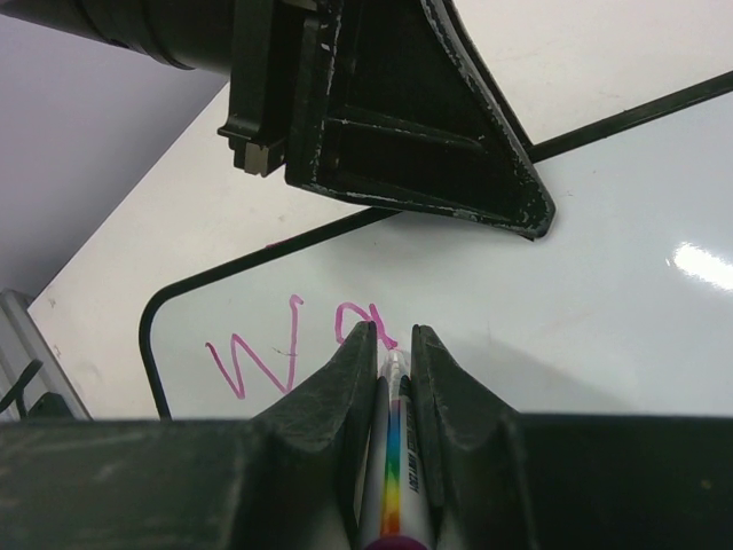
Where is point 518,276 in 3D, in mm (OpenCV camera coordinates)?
(53, 1, 171)

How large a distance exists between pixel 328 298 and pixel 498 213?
0.07 meters

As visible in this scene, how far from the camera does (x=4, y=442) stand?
0.111 ft

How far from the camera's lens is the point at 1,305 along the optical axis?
0.59 m

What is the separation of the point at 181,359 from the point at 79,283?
406 mm

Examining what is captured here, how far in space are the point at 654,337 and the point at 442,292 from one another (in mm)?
73

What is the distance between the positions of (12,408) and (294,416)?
517 mm

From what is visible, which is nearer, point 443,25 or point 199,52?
point 443,25

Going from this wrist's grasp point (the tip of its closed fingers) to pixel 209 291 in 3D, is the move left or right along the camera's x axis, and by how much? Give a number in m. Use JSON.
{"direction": "left", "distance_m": 0.073}

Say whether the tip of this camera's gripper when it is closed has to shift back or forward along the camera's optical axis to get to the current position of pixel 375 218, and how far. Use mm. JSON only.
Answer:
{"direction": "forward", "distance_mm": 36}

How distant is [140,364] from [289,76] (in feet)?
1.28

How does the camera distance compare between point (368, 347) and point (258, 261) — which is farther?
point (258, 261)

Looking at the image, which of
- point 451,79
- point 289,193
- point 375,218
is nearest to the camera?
point 451,79

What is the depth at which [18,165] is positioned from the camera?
555 mm

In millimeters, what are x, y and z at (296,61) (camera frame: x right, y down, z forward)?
(-20, -61, 144)

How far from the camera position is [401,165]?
15.9cm

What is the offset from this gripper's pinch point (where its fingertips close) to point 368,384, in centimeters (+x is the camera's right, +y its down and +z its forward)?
(-0.8, 0.4, -4.8)

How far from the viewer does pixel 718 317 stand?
0.497ft

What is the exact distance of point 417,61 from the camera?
14.4cm

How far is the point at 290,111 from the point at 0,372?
548 millimetres

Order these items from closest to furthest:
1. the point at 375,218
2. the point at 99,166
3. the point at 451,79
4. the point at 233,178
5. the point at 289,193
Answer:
the point at 451,79 → the point at 375,218 → the point at 289,193 → the point at 233,178 → the point at 99,166

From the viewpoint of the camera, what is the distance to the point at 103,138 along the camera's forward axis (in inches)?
23.52

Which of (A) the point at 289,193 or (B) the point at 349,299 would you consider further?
(A) the point at 289,193

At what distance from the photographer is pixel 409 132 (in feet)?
0.50

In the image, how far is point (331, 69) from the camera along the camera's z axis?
5.54 inches

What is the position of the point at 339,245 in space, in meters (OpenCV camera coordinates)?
(-0.010, -0.011, 0.190)

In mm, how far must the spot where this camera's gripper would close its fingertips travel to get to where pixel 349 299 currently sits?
45
